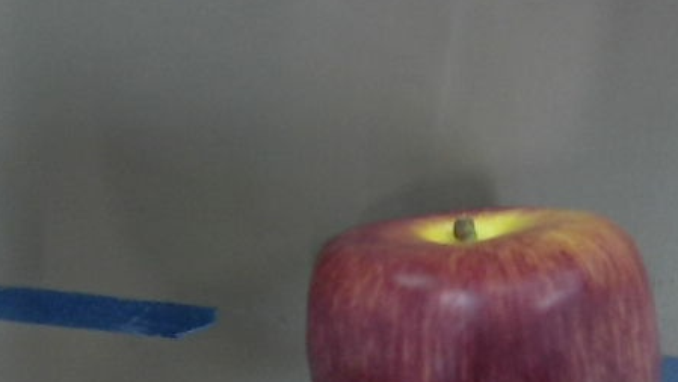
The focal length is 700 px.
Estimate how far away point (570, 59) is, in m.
0.18
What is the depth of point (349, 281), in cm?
14.7
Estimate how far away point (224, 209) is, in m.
0.18
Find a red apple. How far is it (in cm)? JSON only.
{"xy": [483, 343], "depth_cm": 13.2}
